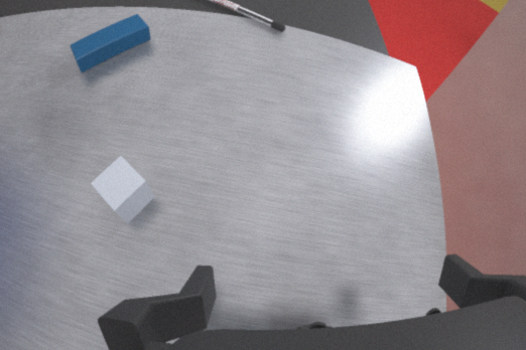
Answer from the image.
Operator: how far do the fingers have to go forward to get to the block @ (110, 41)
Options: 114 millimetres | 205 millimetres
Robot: 114 millimetres
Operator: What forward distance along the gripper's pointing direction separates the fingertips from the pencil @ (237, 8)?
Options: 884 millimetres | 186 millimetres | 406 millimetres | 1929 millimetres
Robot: 186 millimetres
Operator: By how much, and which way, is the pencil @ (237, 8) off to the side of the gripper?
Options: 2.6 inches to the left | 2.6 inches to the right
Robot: 2.6 inches to the left
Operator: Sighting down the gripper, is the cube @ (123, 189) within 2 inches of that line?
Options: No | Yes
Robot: No
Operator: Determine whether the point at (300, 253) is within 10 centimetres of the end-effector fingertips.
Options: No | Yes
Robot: Yes
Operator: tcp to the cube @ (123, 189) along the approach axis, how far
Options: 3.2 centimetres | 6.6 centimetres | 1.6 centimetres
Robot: 3.2 centimetres
